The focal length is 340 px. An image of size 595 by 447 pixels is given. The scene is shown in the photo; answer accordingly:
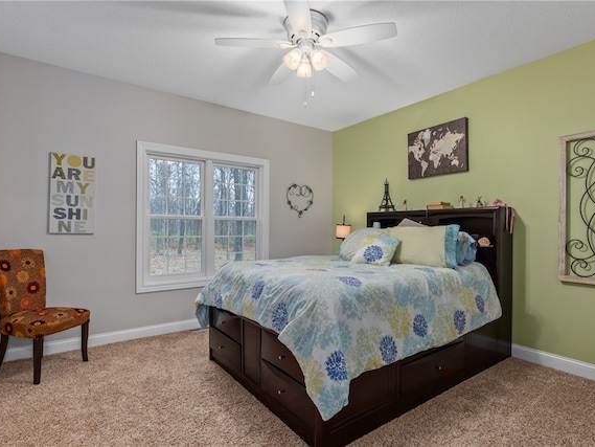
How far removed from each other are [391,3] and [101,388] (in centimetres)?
325

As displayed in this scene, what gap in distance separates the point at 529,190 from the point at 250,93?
2.85 m

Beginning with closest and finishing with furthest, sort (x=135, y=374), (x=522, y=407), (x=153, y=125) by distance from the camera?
(x=522, y=407)
(x=135, y=374)
(x=153, y=125)

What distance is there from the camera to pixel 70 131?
3.16 m

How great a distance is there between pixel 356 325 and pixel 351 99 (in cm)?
281

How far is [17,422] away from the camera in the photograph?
1.98 metres

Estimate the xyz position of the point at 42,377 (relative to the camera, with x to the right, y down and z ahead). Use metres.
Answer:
(-1.89, 1.14, 2.56)

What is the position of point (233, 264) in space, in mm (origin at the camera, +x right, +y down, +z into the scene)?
(-507, 325, 2706)

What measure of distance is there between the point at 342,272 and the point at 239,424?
1082 millimetres

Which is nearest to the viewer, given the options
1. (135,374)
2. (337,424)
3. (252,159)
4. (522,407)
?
(337,424)

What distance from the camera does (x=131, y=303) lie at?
3471mm

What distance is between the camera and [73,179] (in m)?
3.16

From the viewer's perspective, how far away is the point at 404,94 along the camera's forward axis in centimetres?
360

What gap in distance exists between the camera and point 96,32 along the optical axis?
2578 mm

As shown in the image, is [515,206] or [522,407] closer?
[522,407]

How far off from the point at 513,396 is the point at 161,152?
3.76 metres

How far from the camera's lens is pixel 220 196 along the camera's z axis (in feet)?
13.7

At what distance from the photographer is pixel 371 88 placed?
3469 millimetres

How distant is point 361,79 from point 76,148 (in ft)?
9.03

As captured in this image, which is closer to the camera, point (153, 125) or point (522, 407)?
point (522, 407)

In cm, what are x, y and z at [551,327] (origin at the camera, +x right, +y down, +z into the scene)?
(210, 86, 275)

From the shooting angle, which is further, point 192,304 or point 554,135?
point 192,304

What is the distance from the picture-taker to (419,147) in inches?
148
